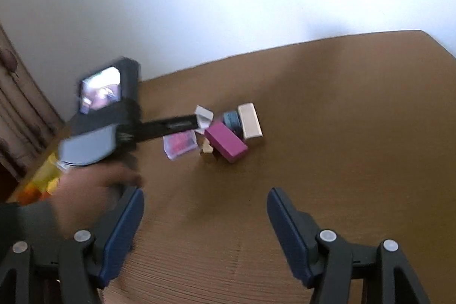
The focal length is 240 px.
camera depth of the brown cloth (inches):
10.1
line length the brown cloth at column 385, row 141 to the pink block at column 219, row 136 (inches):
9.5
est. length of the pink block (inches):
2.5
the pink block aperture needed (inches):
1.3
